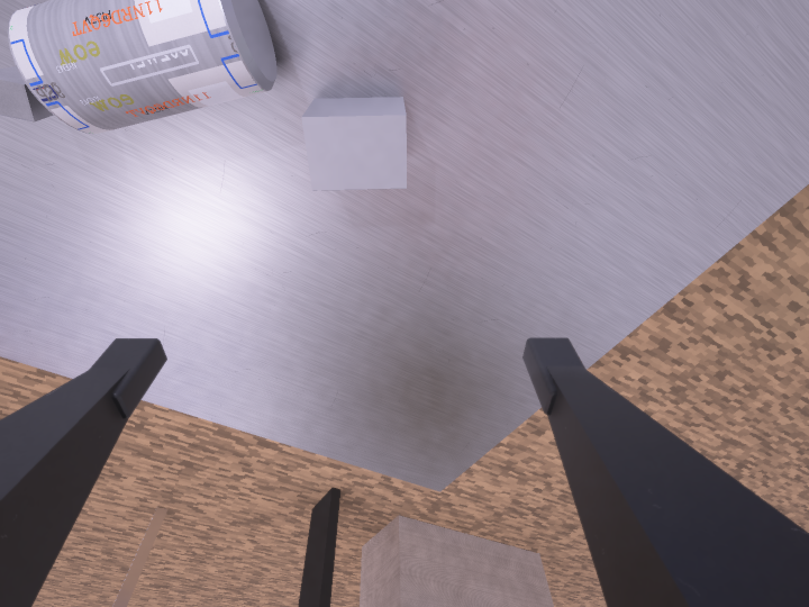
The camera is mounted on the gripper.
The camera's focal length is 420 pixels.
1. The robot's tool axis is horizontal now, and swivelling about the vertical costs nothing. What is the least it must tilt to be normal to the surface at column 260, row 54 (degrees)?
0 degrees
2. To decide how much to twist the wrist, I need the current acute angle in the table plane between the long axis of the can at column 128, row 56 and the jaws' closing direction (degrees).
13 degrees
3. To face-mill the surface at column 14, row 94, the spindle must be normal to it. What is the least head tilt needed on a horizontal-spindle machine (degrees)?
90 degrees
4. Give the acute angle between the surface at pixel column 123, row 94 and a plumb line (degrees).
63 degrees
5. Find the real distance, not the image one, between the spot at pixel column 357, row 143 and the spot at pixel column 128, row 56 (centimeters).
12.4cm
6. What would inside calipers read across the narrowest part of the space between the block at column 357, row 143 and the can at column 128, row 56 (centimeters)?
2.3cm
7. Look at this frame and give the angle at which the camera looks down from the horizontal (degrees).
53 degrees
